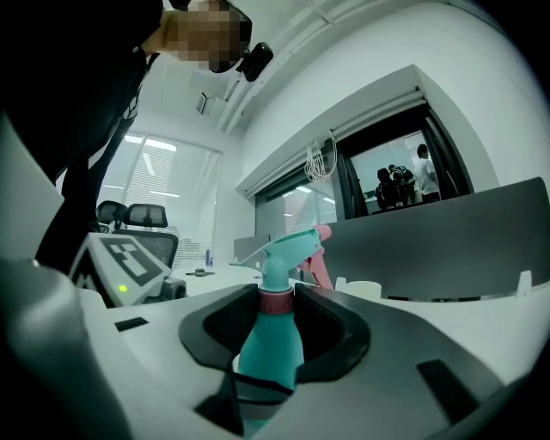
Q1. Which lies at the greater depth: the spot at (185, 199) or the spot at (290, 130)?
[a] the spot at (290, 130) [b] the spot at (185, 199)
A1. [b] the spot at (185, 199)

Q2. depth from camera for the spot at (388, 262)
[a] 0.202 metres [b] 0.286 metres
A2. [b] 0.286 metres

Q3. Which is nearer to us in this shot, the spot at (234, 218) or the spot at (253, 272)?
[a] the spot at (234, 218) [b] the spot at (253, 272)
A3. [b] the spot at (253, 272)

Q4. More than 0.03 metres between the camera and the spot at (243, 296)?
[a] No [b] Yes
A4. [b] Yes

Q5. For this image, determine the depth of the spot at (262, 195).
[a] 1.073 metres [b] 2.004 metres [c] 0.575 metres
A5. [b] 2.004 metres

